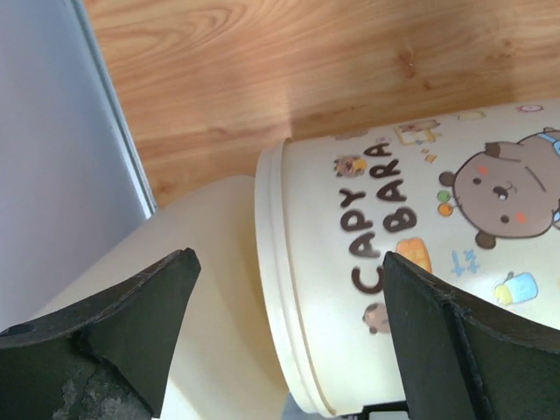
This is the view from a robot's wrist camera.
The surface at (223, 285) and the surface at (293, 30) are 0.264 m apart.
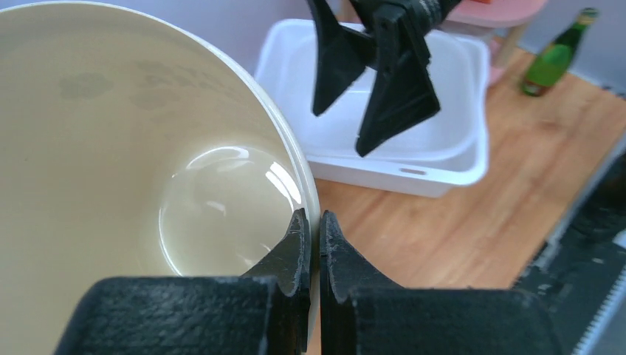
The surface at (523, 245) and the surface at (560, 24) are 0.544 m apart.
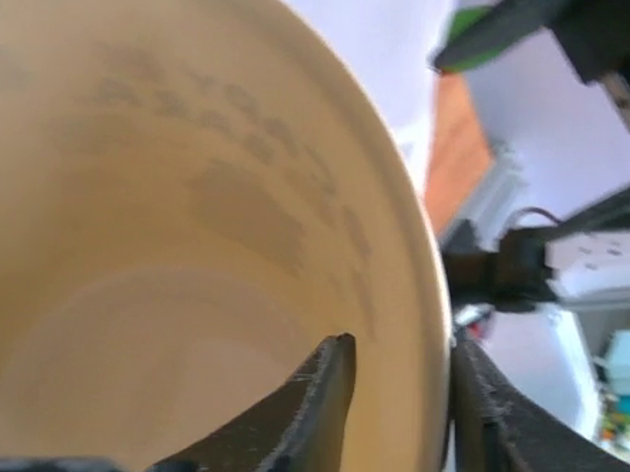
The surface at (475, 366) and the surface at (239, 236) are 0.108 m apart.
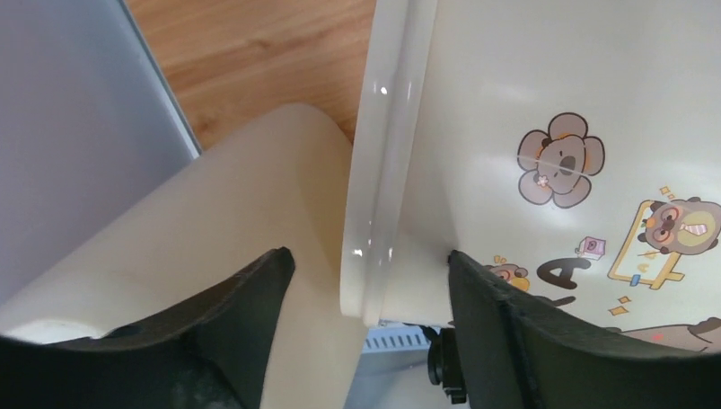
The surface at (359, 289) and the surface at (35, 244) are 0.291 m apart.
